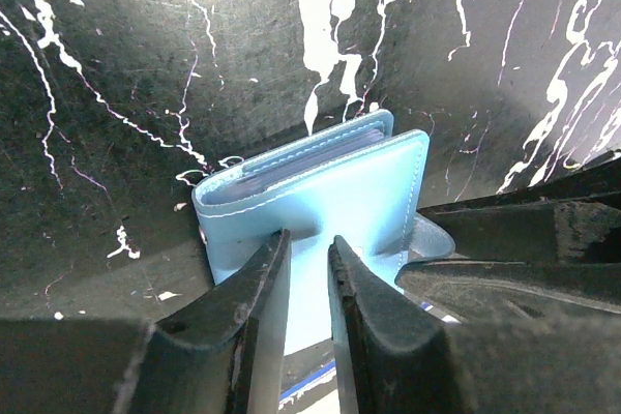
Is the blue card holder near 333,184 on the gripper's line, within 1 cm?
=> nope
